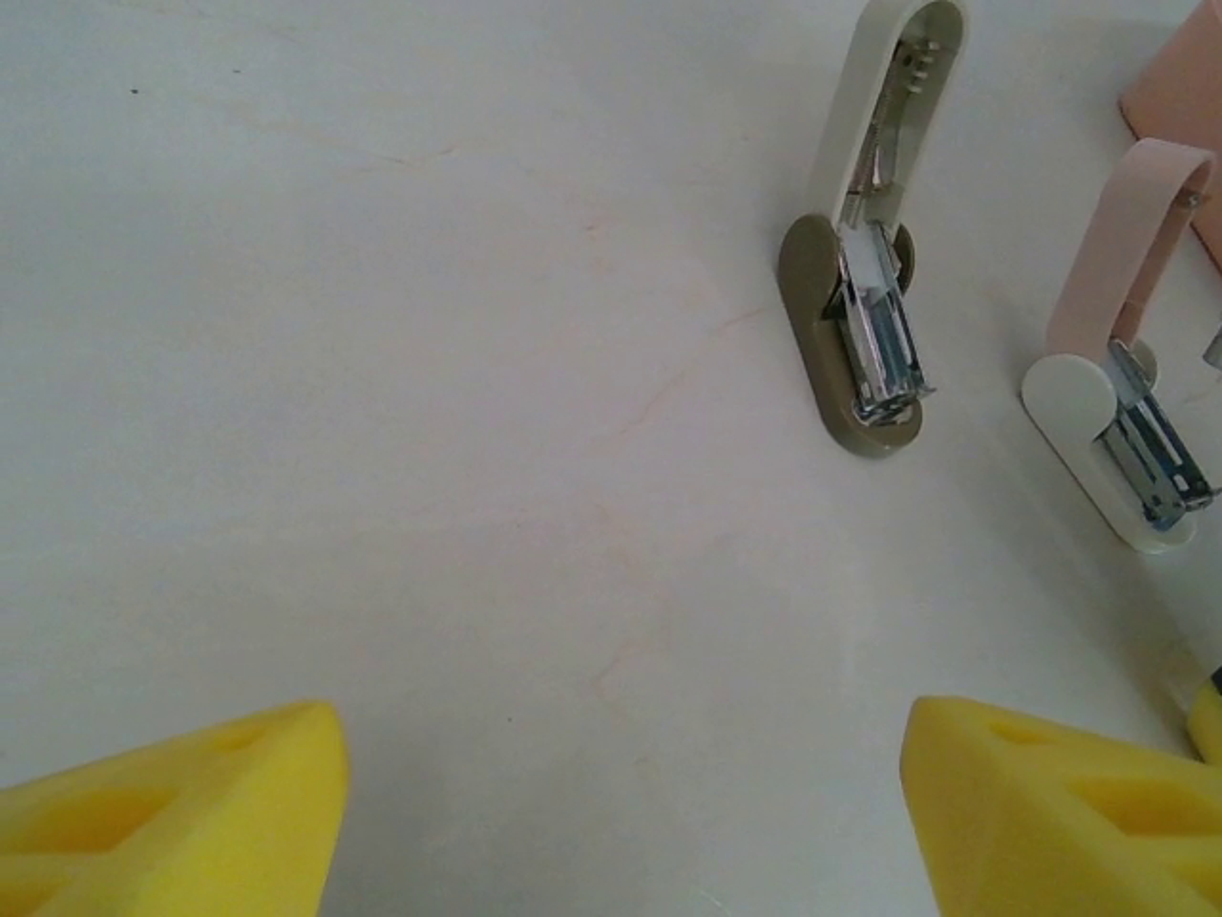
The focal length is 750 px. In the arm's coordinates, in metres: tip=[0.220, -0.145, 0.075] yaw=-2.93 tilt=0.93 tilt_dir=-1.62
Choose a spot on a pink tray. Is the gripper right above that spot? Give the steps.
Pink tray: at (1180, 77)
Spot straight below the gripper: (522, 761)
Offset right in the image ≈ 0.233 m
Offset up in the image ≈ 0.240 m
Image right, in the arm's axes = (cos(yaw), sin(yaw)) = (cos(-2.93), sin(-2.93)) = (-0.978, -0.210)
Image up, in the arm's axes = (-sin(yaw), cos(yaw)) = (0.210, -0.978)
Move = offset right × image right + offset up × image up = 0.233 × (-0.978, -0.210) + 0.240 × (0.210, -0.978) = (-0.177, -0.284) m
Target = tip + move = (0.220, -0.145) + (-0.177, -0.284) = (0.043, -0.429) m
Distance to move = √((-0.177)² + (-0.284)²) = 0.335 m
Lined up (within 0.02 m)? 0.335 ≥ 0.02, so no
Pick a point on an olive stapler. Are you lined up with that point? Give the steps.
Olive stapler: at (856, 325)
Spot straight below the gripper: (522, 761)
Offset right in the image ≈ 0.079 m
Offset up in the image ≈ 0.105 m
Image right, in the arm's axes = (cos(yaw), sin(yaw)) = (cos(-2.93), sin(-2.93)) = (-0.978, -0.210)
Image up, in the arm's axes = (-sin(yaw), cos(yaw)) = (0.210, -0.978)
Move = offset right × image right + offset up × image up = 0.079 × (-0.978, -0.210) + 0.105 × (0.210, -0.978) = (-0.055, -0.119) m
Target = tip + move = (0.220, -0.145) + (-0.055, -0.119) = (0.165, -0.264) m
Distance to move = √((-0.055)² + (-0.119)²) = 0.131 m
Lined up (within 0.02 m)? 0.131 ≥ 0.02, so no
